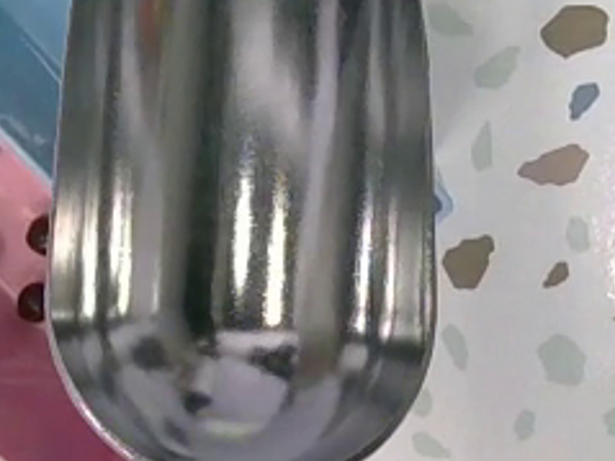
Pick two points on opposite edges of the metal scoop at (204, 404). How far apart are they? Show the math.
True size ≈ 4.5 cm
Edge pixels: (78, 404), (413, 404)
Apparent size = 413 - 78 = 335 px
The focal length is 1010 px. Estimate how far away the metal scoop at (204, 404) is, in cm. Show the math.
Depth = focal length * true size / apparent size = 1010 * 4.5 / 335 = 13.6 cm
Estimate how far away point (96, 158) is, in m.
0.128
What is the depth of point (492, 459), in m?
0.354
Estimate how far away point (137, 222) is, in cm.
12.5
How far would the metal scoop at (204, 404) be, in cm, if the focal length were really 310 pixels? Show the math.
Depth = focal length * true size / apparent size = 310 * 4.5 / 335 = 4.2 cm
